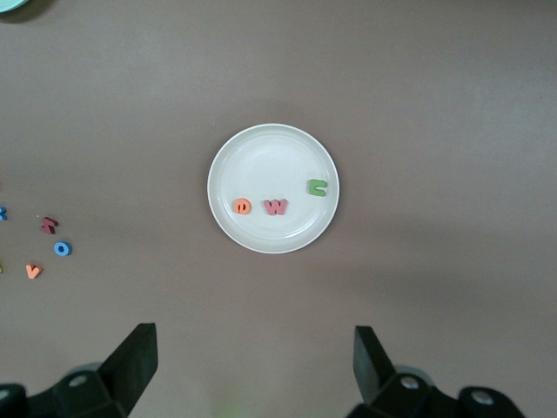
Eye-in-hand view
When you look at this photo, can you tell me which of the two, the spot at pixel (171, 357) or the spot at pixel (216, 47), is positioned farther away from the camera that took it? the spot at pixel (171, 357)
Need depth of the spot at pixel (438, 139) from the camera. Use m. 0.500 metres
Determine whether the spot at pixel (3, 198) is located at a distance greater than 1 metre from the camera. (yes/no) no
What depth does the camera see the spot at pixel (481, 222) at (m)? 0.524 metres
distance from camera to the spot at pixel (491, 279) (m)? 0.543 metres
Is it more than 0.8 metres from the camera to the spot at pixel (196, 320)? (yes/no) no
